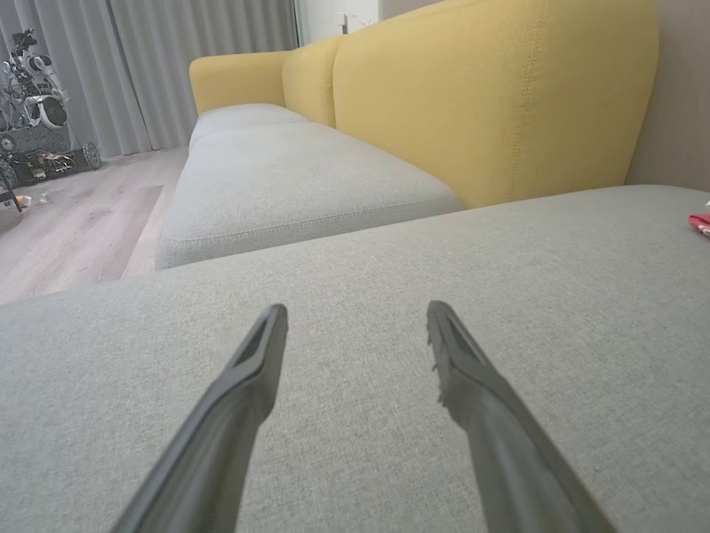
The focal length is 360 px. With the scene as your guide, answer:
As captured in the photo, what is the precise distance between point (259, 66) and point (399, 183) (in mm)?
2258

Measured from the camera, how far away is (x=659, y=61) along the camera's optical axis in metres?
0.649

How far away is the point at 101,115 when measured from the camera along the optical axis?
2.999 meters

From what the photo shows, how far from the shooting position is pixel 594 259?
12.95 inches

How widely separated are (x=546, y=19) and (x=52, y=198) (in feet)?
8.466

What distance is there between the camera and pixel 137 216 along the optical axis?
169.2cm

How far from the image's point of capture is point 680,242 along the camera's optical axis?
35.6 centimetres

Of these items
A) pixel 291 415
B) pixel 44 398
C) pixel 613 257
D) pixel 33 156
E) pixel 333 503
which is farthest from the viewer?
pixel 33 156

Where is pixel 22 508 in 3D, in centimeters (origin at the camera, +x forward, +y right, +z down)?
(16.1, -16.2, 11.8)

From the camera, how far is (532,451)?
59mm

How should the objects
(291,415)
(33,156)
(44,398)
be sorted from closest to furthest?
(291,415) < (44,398) < (33,156)

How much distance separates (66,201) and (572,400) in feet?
8.298

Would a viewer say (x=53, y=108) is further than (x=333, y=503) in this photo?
Yes

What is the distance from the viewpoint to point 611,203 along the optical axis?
18.89 inches

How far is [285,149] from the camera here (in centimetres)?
94.1

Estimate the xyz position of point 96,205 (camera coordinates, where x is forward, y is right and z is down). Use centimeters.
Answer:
(190.4, -137.2, -32.5)

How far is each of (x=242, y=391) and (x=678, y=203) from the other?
2.020ft

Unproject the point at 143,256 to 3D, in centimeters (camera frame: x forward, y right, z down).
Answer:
(130.2, -76.7, -3.6)

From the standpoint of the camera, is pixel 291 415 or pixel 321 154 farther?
pixel 321 154

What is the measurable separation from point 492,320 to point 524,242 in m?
0.148

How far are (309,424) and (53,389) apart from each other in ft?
0.590

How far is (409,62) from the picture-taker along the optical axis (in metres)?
0.890

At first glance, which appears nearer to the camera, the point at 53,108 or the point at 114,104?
the point at 53,108
